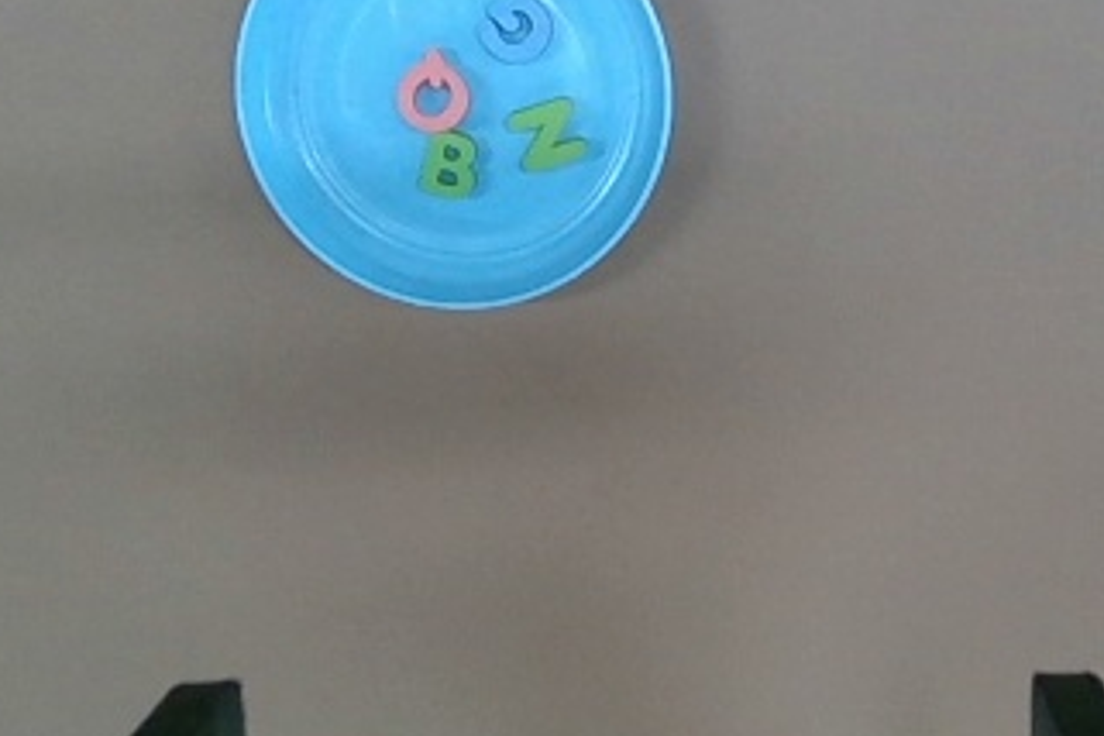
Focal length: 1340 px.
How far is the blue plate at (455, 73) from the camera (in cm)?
61.0
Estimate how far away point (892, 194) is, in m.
0.629
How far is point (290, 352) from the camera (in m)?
0.653
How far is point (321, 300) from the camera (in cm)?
64.7
